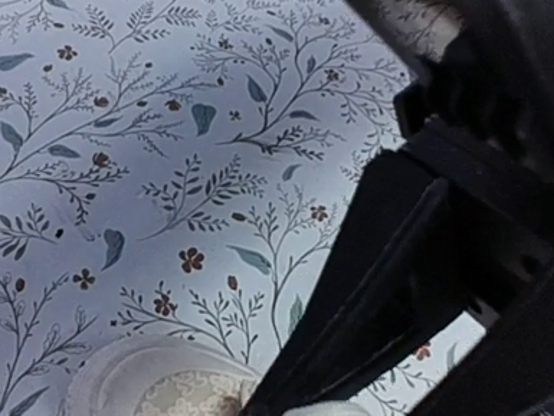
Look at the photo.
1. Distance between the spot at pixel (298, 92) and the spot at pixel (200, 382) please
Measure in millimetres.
280
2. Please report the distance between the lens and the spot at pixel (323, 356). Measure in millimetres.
102
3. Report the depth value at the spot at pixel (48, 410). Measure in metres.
0.225
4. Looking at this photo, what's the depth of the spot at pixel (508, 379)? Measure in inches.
3.2
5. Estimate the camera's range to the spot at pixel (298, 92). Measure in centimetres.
42.3
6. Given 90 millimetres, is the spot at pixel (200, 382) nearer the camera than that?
Nope.
